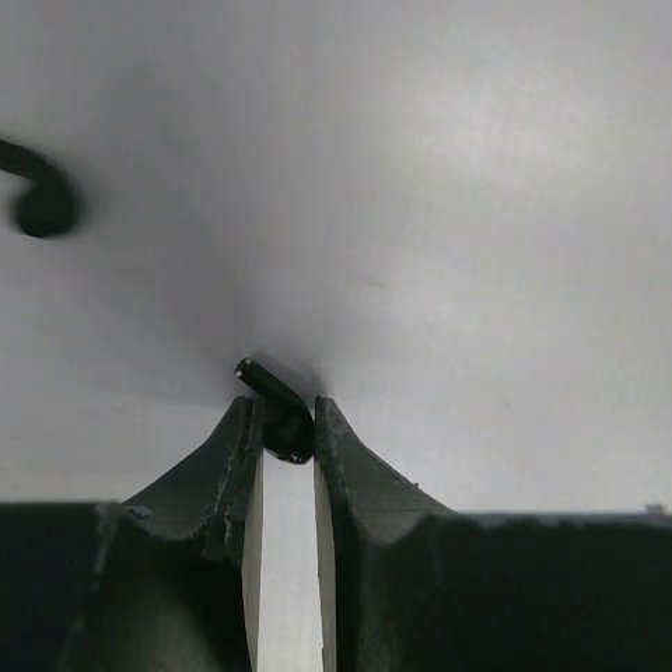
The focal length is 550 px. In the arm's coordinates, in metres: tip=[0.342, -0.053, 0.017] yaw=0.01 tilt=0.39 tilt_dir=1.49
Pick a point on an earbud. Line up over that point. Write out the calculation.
Earbud: pixel (45, 210)
Where the gripper would land: (290, 407)
Error right in the picture ≈ -0.054 m
Error up in the picture ≈ 0.055 m
Picture right, in the arm's axes = (cos(yaw), sin(yaw)) = (cos(0.01), sin(0.01)) = (1.000, 0.010)
Picture up, in the arm's axes = (-sin(yaw), cos(yaw)) = (-0.010, 1.000)
Move = error right × picture right + error up × picture up = -0.054 × (1.000, 0.010) + 0.055 × (-0.010, 1.000) = (-0.055, 0.054) m
New position = tip + move = (0.342, -0.053) + (-0.055, 0.054) = (0.287, 0.001) m
Length of the move = √((-0.055)² + 0.054²) = 0.077 m
Lined up before the move (within 0.02 m)? 0.077 ≥ 0.02, so no
